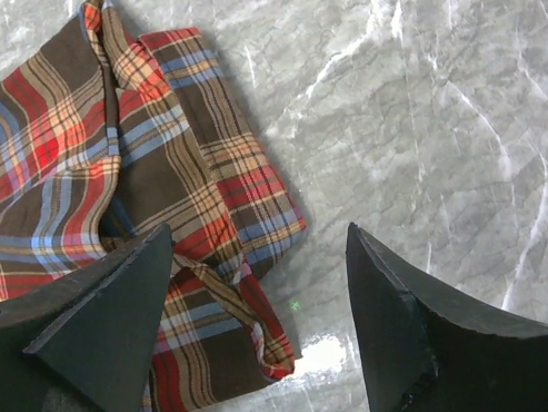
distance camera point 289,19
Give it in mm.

approximately 276 mm

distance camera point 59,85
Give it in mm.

approximately 320 mm

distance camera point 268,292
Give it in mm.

approximately 283 mm

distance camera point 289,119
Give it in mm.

approximately 277 mm

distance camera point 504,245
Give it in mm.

approximately 244 mm

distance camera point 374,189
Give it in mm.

approximately 263 mm

